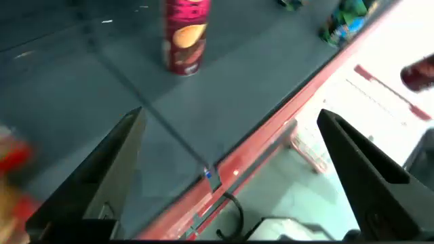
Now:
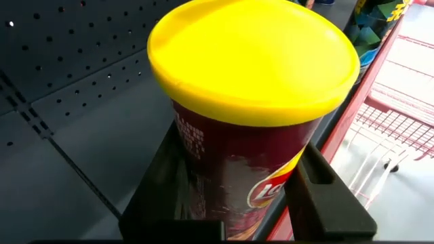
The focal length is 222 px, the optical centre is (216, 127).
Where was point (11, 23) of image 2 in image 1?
out of view
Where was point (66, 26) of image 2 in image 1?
out of view
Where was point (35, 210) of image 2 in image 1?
[96, 107]
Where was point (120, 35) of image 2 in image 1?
out of view
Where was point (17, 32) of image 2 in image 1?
out of view
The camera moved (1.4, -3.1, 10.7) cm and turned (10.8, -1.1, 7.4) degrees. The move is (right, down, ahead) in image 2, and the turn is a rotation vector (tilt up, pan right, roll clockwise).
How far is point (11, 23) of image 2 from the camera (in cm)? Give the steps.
In image 1: out of view, so can't triangulate
Depth ~ 22.4 cm
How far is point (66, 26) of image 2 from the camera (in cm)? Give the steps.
In image 1: out of view, so can't triangulate
Depth ~ 26.2 cm
